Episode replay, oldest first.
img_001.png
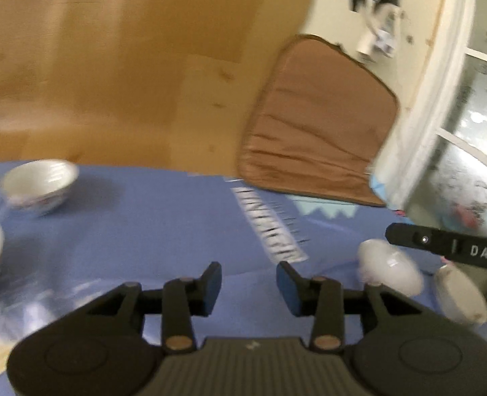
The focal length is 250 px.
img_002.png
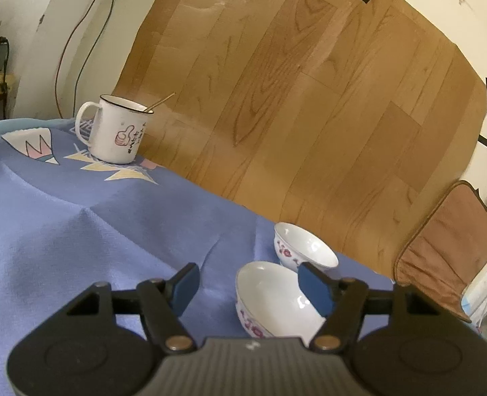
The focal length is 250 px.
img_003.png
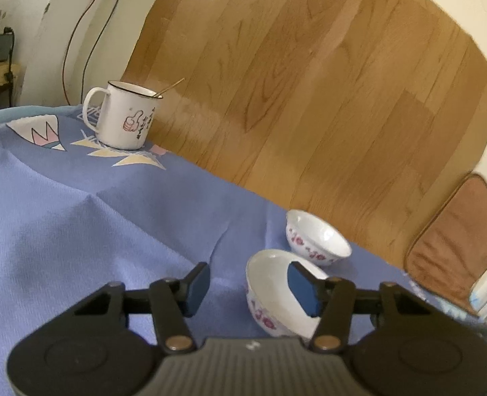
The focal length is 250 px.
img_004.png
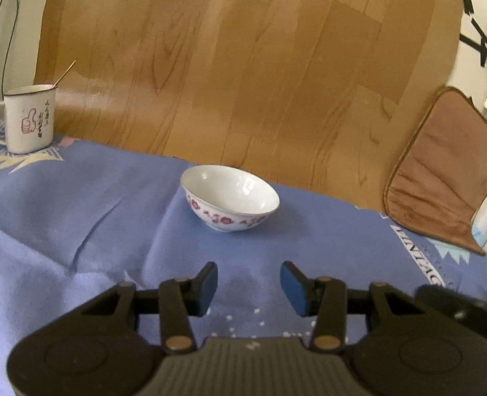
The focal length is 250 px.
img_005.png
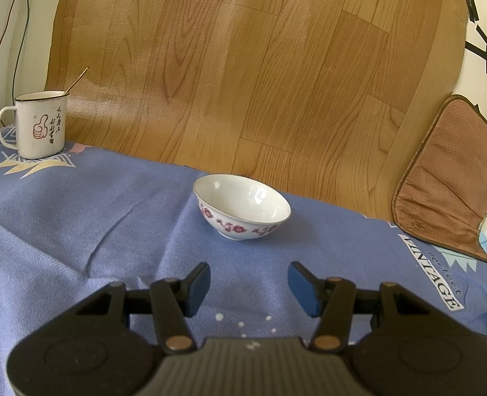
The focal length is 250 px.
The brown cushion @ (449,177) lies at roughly 394 millimeters from the camera.
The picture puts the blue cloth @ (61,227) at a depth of 173 millimeters.
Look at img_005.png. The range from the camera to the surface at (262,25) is 314 millimeters.
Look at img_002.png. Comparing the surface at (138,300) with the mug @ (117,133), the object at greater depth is the mug @ (117,133).
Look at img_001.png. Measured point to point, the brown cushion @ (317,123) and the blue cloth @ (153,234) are 392 millimeters apart.
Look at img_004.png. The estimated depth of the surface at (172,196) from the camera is 260 millimeters.
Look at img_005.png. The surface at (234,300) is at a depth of 169 millimeters.
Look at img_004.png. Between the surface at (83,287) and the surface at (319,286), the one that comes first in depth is the surface at (319,286).
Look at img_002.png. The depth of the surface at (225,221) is 338 millimeters.
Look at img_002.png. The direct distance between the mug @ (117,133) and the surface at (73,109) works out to 258 millimeters.
